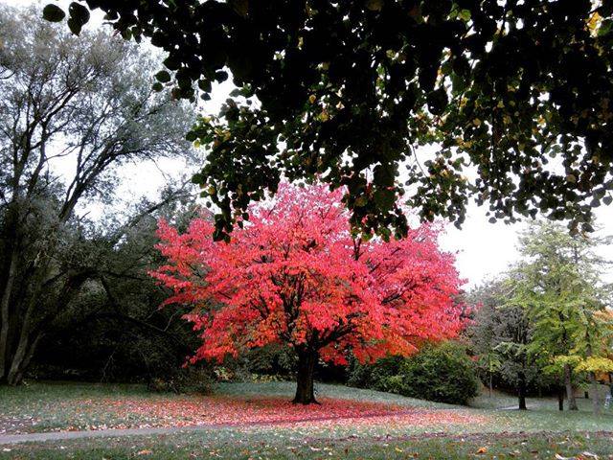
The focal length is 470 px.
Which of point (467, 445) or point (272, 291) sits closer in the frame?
point (467, 445)

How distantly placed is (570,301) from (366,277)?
32.1 feet

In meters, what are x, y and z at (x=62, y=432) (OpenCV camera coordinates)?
(-4.74, 3.94, 9.17)

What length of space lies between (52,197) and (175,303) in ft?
21.1

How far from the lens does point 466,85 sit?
364 cm

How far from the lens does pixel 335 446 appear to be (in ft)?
23.4

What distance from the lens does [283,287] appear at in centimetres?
1413

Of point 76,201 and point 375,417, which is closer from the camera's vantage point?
point 375,417

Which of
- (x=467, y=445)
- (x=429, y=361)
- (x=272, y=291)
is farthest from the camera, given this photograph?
(x=429, y=361)

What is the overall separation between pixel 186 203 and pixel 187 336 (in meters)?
5.42

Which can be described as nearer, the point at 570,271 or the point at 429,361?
the point at 570,271

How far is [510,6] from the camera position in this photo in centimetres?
362

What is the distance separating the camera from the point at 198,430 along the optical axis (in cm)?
945

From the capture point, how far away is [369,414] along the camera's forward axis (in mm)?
15188

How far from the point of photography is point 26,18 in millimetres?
15891

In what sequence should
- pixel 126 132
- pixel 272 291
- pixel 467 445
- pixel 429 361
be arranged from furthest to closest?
pixel 429 361
pixel 126 132
pixel 272 291
pixel 467 445

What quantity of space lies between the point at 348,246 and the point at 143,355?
896cm

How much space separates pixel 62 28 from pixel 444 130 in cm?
1612

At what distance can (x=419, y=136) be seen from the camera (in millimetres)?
6734

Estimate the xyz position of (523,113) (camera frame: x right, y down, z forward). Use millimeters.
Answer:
(2208, -1184, 4797)

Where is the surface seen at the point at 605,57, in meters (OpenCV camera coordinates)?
(2.65, -1.53, 4.17)

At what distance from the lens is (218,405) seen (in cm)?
1530

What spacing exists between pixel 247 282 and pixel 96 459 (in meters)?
8.29
